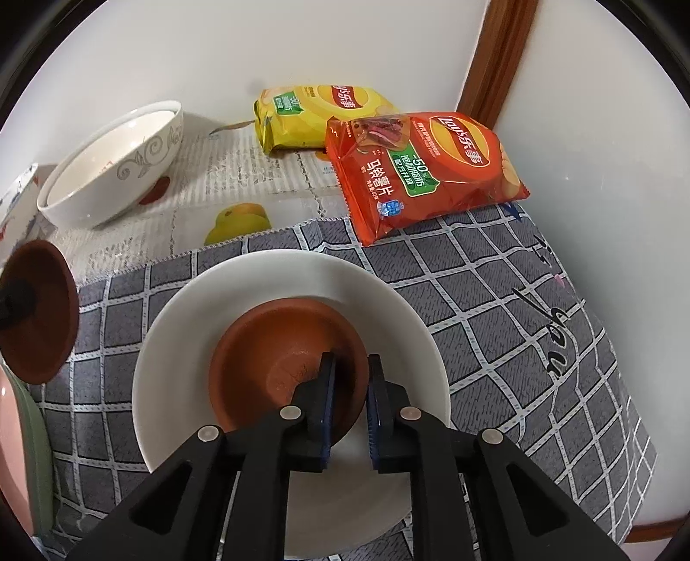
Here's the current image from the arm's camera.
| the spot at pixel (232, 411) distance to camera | 3.8 inches |
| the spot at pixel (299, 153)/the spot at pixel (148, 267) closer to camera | The spot at pixel (148, 267) |
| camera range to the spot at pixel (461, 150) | 7.7 inches |
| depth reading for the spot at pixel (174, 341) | 3.7 inches |
